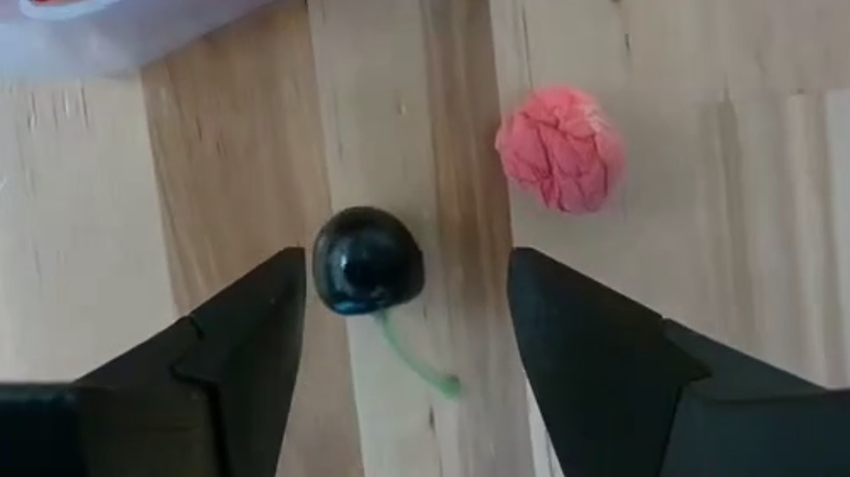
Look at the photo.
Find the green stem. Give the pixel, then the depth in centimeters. <410, 357>, 14 centimeters
